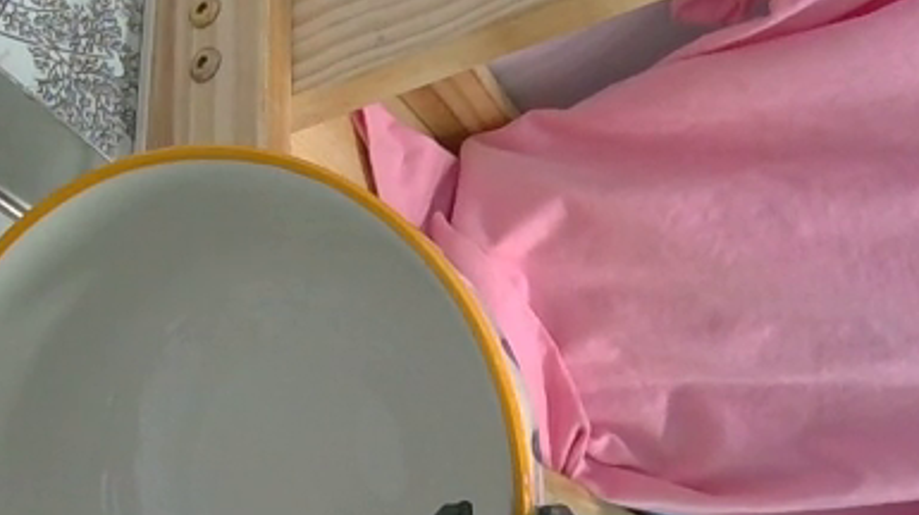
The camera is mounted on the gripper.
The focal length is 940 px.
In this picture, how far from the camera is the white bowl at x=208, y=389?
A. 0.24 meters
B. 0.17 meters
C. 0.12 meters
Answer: B.
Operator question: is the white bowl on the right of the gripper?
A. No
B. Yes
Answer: A.
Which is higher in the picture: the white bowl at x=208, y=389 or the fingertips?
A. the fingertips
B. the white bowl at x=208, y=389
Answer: B.
